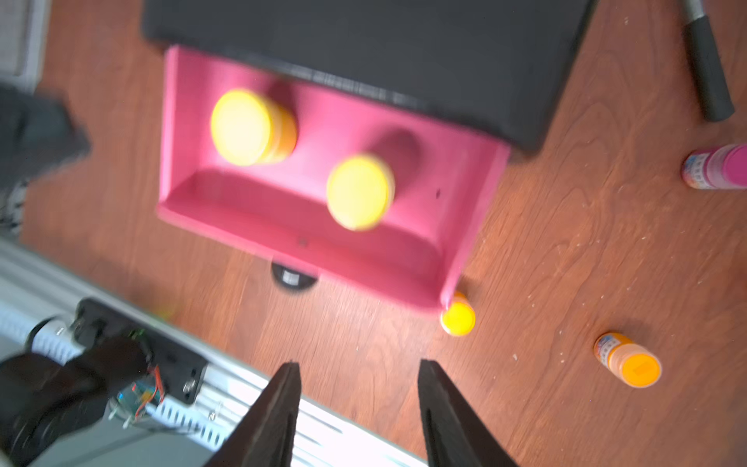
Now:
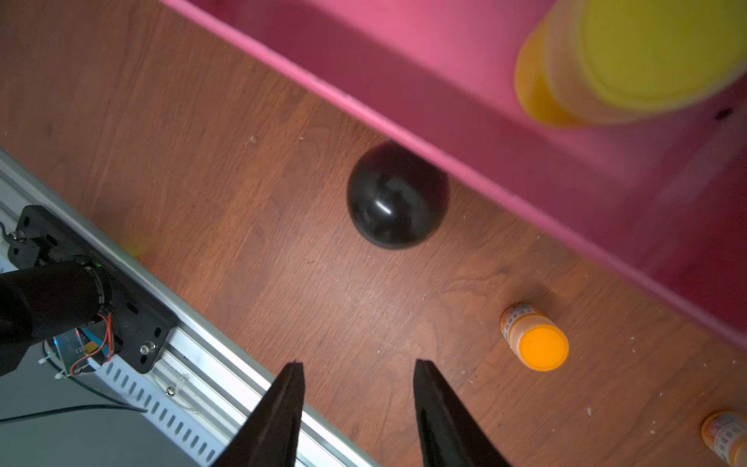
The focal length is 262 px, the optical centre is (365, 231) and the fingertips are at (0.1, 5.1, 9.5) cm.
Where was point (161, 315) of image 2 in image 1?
[193, 359]
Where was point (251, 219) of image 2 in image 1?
[245, 273]
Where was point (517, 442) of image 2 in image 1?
[471, 392]
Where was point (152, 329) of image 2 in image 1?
[189, 371]
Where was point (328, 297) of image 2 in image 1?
[311, 316]
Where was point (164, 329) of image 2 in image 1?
[198, 369]
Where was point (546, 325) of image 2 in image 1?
[457, 303]
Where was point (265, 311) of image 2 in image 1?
[269, 338]
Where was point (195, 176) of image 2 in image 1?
[199, 251]
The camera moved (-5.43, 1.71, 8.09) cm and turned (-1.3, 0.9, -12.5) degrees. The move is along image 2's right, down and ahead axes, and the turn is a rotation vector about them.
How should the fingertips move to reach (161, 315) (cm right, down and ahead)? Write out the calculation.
Same point in image 1: (193, 359)
Lens distortion: small
With the camera's turn undone = (193, 359) rotated by (1.3, -0.9, 12.5) degrees = (166, 313)
Shift in x = 166 - 161 = 5 px, too small to triangulate
Depth by eye ≈ 25.4 cm
Right of the camera ≈ -19.8 cm
Down from the camera ≈ 7.7 cm
Offset = (right, down, depth) - fingertips = (-19.8, 7.7, 25.4) - (0.1, 5.1, 9.5) = (-19.9, 2.6, 15.9) cm
Between the fingers? no
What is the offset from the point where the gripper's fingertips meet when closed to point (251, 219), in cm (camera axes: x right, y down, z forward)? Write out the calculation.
Same point in image 1: (245, 273)
Lens distortion: small, but non-square pixels can throw off triangulation
Depth by eye ≈ 23.9 cm
Right of the camera = (x - centre x) × depth / focal length = (251 - 365) × 23.9 / 262 = -10.4 cm
Down from the camera = (y - centre y) × depth / focal length = (219 - 231) × 23.9 / 262 = -1.1 cm
Offset = (right, down, depth) - fingertips = (-10.4, -1.1, 23.9) - (0.1, 5.1, 9.5) = (-10.5, -6.2, 14.4) cm
Between the fingers? no
